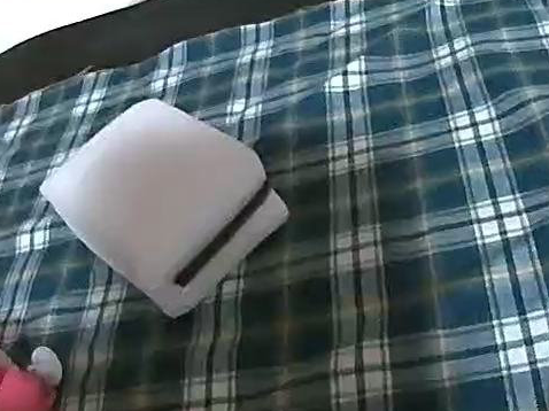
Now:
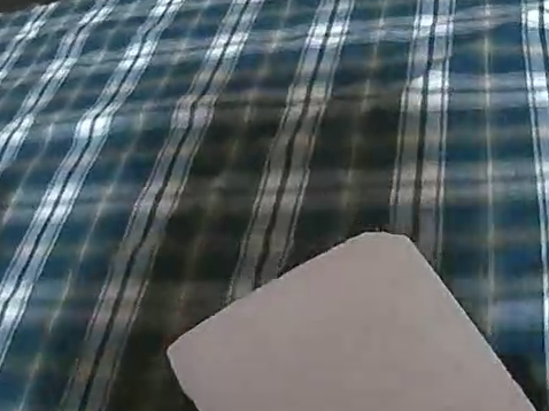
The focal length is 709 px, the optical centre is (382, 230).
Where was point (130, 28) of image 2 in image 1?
out of view
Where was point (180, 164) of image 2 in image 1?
[24, 288]
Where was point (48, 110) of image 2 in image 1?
out of view
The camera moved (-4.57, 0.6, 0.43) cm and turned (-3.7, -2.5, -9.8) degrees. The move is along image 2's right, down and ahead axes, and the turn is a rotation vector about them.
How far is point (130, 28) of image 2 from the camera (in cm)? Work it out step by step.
Match in image 1: out of view, so can't triangulate
Depth by eye ≈ 27.3 cm
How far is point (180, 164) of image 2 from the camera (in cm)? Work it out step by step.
Match in image 1: (24, 288)
Lens distortion: too large to triangulate
Depth by eye ≈ 20.9 cm
